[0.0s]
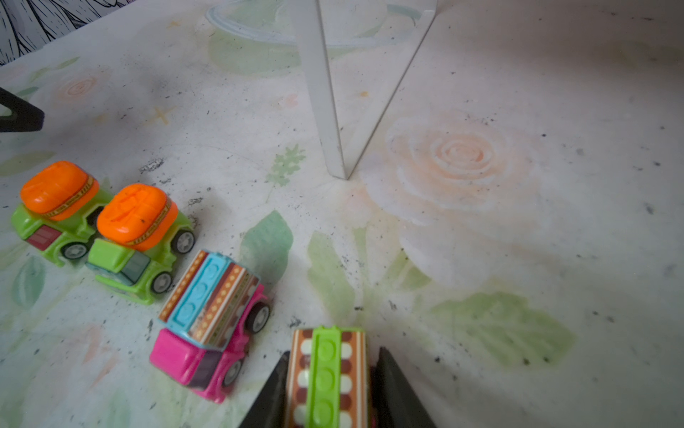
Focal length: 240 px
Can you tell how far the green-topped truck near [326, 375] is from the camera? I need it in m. 0.071 m
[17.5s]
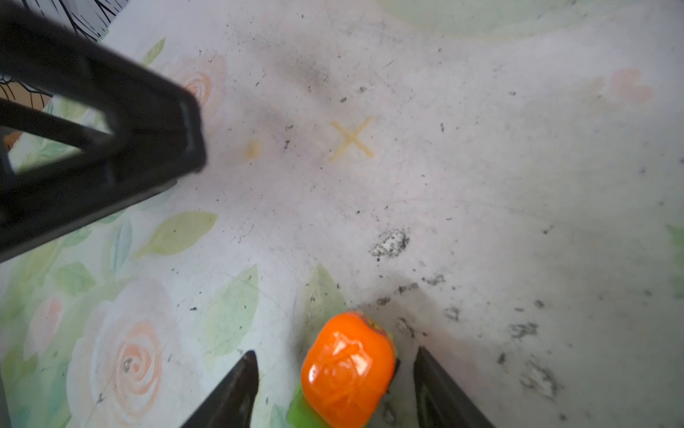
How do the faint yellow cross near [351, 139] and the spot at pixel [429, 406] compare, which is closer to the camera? the spot at pixel [429, 406]
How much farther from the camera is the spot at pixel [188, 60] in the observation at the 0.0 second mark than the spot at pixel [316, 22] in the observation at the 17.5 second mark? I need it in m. 0.090 m
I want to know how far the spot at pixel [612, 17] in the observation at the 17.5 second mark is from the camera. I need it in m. 0.107 m
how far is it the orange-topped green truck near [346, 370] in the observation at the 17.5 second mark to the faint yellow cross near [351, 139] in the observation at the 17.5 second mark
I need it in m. 0.104 m
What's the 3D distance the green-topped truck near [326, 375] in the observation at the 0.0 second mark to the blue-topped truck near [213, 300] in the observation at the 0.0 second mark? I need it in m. 0.048 m
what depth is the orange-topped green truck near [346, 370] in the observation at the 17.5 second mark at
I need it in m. 0.071 m
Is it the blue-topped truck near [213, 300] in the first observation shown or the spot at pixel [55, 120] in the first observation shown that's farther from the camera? the spot at pixel [55, 120] in the first observation shown
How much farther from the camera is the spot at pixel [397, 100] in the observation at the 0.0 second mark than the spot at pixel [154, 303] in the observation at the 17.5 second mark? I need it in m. 0.031 m
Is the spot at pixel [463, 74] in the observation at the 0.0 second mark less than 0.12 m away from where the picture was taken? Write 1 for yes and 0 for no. 0
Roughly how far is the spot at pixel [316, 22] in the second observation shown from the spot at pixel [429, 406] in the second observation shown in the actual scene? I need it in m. 0.206 m
